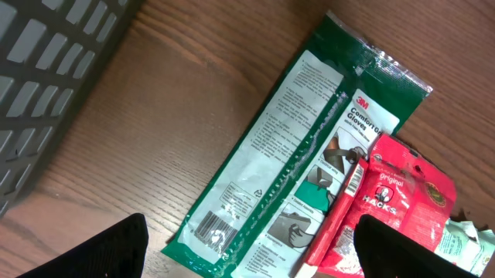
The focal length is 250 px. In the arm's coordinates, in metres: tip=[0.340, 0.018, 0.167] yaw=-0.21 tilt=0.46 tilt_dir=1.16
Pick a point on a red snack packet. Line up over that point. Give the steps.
Red snack packet: pixel (406, 194)
Going straight down, the gripper lands at: (232, 170)
Offset right in the picture ≈ 0.171 m
Offset up in the picture ≈ -0.020 m
Picture right, in the arm's axes = (cos(yaw), sin(yaw)) = (cos(-0.21), sin(-0.21)) = (0.978, -0.208)
Picture up, in the arm's axes = (-sin(yaw), cos(yaw)) = (0.208, 0.978)
Move = offset right × picture right + offset up × picture up = 0.171 × (0.978, -0.208) + (-0.020) × (0.208, 0.978) = (0.163, -0.055) m
Goal = tip + move = (0.340, 0.018) + (0.163, -0.055) = (0.503, -0.037) m
Length of the move = √(0.163² + (-0.055)²) = 0.172 m
Lined up already (within 0.02 m)? 0.172 ≥ 0.02, so no
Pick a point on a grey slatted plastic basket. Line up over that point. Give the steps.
Grey slatted plastic basket: pixel (60, 34)
Going straight down, the gripper lands at: (232, 170)
Offset right in the picture ≈ -0.114 m
Offset up in the picture ≈ 0.099 m
Picture right, in the arm's axes = (cos(yaw), sin(yaw)) = (cos(-0.21), sin(-0.21)) = (0.978, -0.208)
Picture up, in the arm's axes = (-sin(yaw), cos(yaw)) = (0.208, 0.978)
Move = offset right × picture right + offset up × picture up = -0.114 × (0.978, -0.208) + 0.099 × (0.208, 0.978) = (-0.091, 0.121) m
Goal = tip + move = (0.340, 0.018) + (-0.091, 0.121) = (0.249, 0.139) m
Length of the move = √((-0.091)² + 0.121²) = 0.151 m
Lined up already (within 0.02 m)? 0.151 ≥ 0.02, so no
